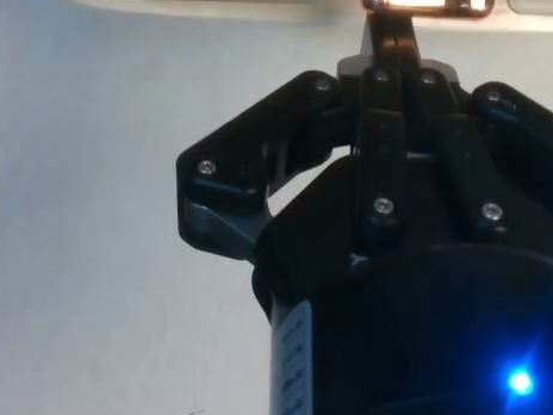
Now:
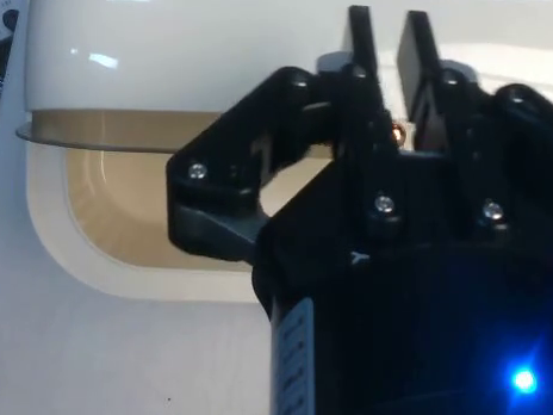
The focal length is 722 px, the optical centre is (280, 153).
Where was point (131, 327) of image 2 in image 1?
[133, 73]
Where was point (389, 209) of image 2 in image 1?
moved
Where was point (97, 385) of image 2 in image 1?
[94, 142]
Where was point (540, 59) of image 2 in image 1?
out of view
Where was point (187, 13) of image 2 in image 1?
out of view
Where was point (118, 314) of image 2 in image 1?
[115, 55]
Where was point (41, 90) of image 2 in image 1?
out of view
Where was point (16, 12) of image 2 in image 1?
out of view
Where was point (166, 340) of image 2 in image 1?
[178, 90]
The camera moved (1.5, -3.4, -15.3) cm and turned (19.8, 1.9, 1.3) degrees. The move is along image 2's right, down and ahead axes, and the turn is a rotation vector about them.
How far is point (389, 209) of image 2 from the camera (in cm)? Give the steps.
Same point in image 1: it moved, so can't triangulate
Depth ≈ 13.8 cm
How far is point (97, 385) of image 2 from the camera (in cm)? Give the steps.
Same point in image 1: (94, 142)
Lens distortion: small
Corrected for the turn = (94, 142) rotated by (-19.8, -1.9, -1.3) degrees = (59, 407)
Shift in x = 59 - 97 = -38 px
Pixels from centre = 59 - 280 = -221 px
Depth = (focal length * move right - pixels from centre * move ahead) / shift = (722 * 1.5 - (-221) * (-15.3)) / (-38) = (1083 - 3381.3) / (-38) = -2298.3 / (-38) = 60.5 cm
